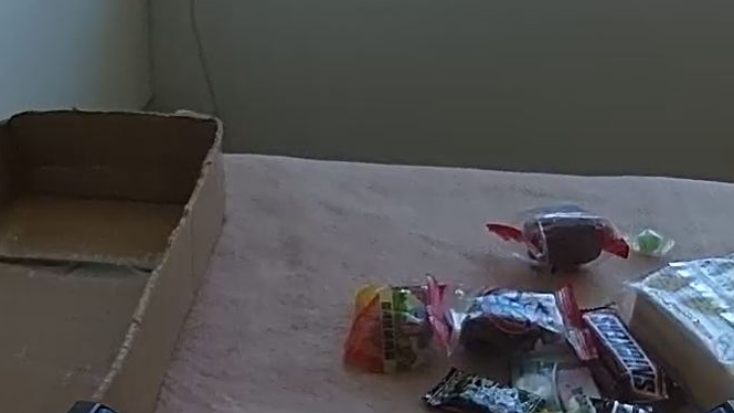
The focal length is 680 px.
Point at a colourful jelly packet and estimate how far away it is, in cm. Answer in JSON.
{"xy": [400, 324], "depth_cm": 32.6}
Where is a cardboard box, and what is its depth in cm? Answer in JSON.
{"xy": [38, 274], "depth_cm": 34.5}
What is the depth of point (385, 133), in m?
0.911
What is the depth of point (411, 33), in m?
0.849
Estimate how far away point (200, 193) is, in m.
0.330
